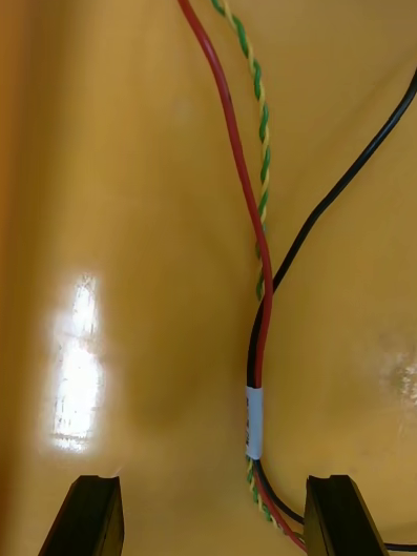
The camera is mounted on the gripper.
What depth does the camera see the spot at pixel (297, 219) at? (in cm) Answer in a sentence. The spot at pixel (297, 219) sits 10.1 centimetres from the camera.
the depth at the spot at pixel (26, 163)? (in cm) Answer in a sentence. The scene depth at the spot at pixel (26, 163) is 9.6 centimetres.
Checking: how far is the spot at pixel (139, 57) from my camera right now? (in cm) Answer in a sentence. Measured from the camera, the spot at pixel (139, 57) is 9.0 centimetres away.
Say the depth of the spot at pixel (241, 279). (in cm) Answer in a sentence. The range from the camera to the spot at pixel (241, 279) is 10.6 centimetres.
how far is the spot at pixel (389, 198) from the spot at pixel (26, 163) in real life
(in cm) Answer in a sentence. The spot at pixel (26, 163) and the spot at pixel (389, 198) sit about 8.6 centimetres from each other.
